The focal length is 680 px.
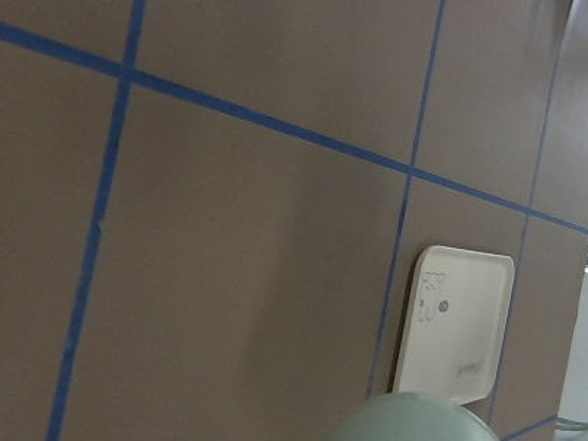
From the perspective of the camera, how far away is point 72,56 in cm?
43.7

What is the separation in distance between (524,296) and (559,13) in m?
0.467

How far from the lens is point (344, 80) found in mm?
652

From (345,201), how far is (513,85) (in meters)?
0.418

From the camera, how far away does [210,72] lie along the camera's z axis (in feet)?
1.718

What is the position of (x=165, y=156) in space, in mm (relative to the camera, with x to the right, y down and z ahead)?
(-93, -47, 503)

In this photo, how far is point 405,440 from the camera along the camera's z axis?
0.147m

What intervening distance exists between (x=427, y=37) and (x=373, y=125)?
140mm

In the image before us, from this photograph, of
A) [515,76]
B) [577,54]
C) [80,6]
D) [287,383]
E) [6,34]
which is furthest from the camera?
[577,54]

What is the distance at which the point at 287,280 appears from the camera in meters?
0.631

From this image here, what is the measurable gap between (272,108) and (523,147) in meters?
0.573

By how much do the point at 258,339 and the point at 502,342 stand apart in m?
0.598

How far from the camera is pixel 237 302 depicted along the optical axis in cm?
58.4

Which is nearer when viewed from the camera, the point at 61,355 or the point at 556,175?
the point at 61,355

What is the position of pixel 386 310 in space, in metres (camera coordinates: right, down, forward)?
(0.107, 0.105, 0.775)

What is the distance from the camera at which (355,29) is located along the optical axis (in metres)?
0.654

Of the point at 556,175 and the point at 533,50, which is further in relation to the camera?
the point at 556,175

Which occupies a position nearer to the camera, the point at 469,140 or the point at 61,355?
the point at 61,355

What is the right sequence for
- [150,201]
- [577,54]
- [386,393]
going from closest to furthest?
1. [150,201]
2. [386,393]
3. [577,54]

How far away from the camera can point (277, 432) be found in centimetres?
65.4

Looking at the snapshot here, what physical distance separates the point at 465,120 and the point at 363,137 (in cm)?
23.1

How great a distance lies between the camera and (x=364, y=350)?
0.752 metres

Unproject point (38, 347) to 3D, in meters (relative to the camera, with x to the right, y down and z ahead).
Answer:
(-0.163, 0.081, 0.449)
